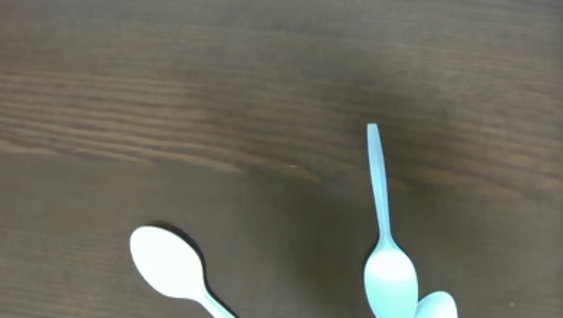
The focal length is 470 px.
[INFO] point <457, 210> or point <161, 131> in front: Point <457, 210>.
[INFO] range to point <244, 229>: 0.357 m.
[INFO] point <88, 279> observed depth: 0.354 m.
